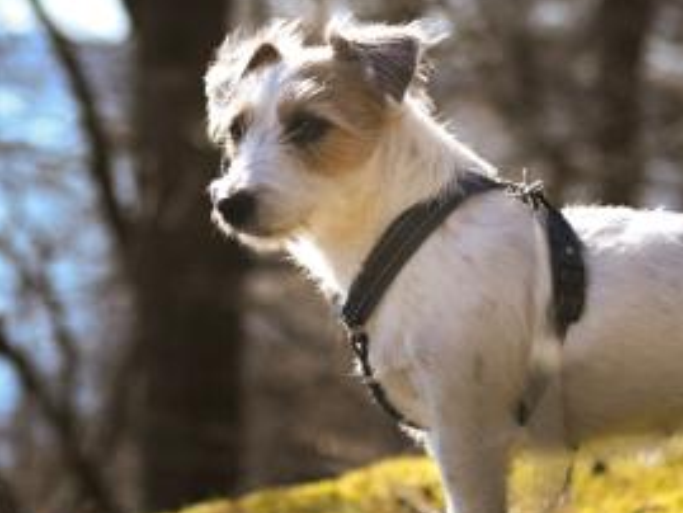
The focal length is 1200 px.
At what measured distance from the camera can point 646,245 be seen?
4009 millimetres

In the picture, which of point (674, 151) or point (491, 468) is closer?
point (491, 468)

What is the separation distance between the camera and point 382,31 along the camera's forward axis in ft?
14.5

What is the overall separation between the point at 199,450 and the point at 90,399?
2.55 metres

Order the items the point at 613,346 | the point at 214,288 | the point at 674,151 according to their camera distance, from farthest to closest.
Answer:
the point at 674,151, the point at 214,288, the point at 613,346

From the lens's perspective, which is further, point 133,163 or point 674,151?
point 674,151

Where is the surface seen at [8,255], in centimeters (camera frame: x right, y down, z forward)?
(-307, -1, 1097)

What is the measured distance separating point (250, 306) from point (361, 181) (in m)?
7.01

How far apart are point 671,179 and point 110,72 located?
823 cm

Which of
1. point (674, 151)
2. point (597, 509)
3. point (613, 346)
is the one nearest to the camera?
point (613, 346)

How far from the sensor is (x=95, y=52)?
11.7 metres

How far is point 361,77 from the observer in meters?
4.28

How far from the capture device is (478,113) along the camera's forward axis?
16141mm

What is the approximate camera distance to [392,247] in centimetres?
407

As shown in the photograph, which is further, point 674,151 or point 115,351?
point 674,151

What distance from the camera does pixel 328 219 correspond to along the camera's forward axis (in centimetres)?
424

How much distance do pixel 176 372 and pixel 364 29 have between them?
19.7 ft

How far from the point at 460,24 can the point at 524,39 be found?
129 centimetres

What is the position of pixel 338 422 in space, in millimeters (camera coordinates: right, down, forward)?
(-40, 1981, 14181)

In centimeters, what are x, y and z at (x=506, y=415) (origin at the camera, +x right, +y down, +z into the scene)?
(55, 53, 399)

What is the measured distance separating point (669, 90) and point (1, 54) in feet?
36.4

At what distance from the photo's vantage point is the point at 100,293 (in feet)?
36.3

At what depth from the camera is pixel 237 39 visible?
5350 mm
